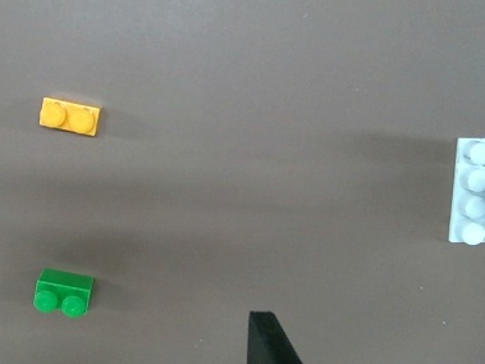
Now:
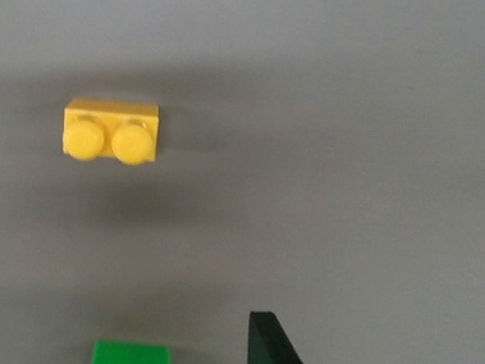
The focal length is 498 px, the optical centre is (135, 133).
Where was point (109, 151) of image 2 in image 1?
[67, 124]
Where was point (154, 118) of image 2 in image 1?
[97, 109]
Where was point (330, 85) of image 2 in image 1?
[209, 105]
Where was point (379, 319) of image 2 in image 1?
[237, 270]
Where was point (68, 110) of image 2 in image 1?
[46, 99]
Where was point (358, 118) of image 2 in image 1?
[226, 128]
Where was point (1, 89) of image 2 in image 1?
[6, 84]
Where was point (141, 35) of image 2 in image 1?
[96, 61]
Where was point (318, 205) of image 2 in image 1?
[199, 183]
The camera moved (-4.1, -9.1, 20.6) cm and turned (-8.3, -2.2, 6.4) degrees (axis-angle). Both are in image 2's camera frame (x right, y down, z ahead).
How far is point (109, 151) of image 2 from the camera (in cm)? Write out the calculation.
Match in image 1: (67, 124)
Lens distortion: small
With the camera's turn undone = (67, 124) rotated by (8.3, 2.2, -6.4) degrees = (81, 58)
Shift in y = 58 − 151 = -93 px
Pixels from centre = 58 − 133 = -75 px
Depth = (focal length × move down − pixels from centre × move ahead) / shift = (498 × (-9.1) − (-75) × 20.6) / (-93) = (-4531.8 − (-1545)) / (-93) = -2986.8 / (-93) = 32.1 cm
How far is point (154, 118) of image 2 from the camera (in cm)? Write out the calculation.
Match in image 1: (97, 109)
Lens distortion: small
With the camera's turn undone = (97, 109) rotated by (8.3, 2.2, -6.4) degrees = (109, 39)
Shift in y = 39 − 118 = -79 px
Pixels from centre = 39 − 133 = -94 px
Depth = (focal length × move down − pixels from centre × move ahead) / shift = (498 × (-9.1) − (-94) × 20.6) / (-79) = (-4531.8 − (-1936.4)) / (-79) = -2595.4 / (-79) = 32.9 cm
